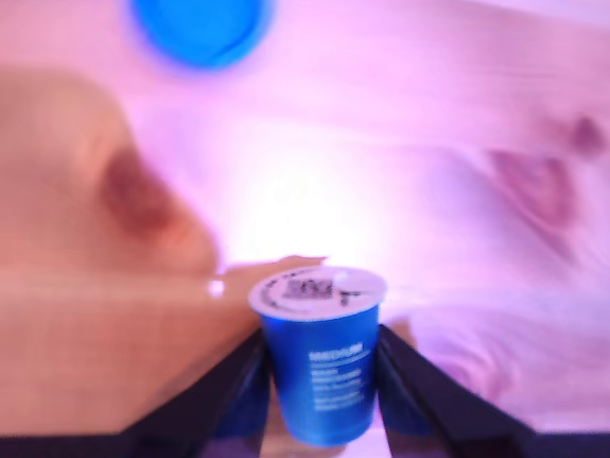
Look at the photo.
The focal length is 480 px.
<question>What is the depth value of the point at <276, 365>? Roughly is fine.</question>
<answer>0.12 m</answer>
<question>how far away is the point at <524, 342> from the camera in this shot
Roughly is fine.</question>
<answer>0.17 m</answer>
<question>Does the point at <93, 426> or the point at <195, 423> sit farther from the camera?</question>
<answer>the point at <93, 426></answer>
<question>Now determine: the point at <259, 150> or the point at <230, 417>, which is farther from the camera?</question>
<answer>the point at <259, 150></answer>
